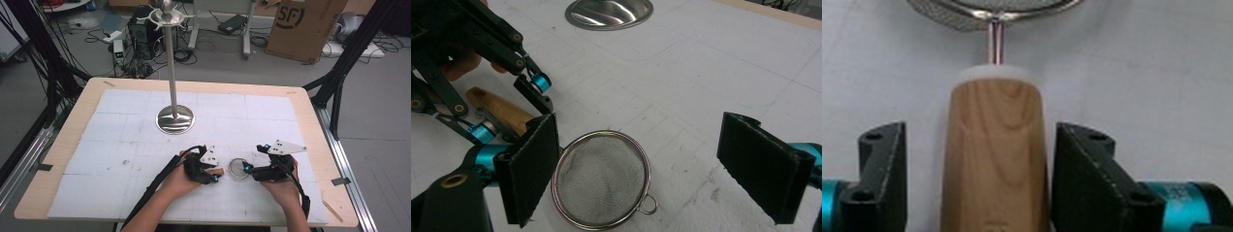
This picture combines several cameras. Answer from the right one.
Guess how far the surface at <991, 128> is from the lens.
About 9.3cm.
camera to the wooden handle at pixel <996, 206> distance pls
About 8.5cm.
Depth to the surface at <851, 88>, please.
About 12.4cm.
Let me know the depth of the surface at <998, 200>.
About 8.6cm.
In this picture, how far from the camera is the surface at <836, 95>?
About 12.3cm.
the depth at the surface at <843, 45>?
About 13.0cm.
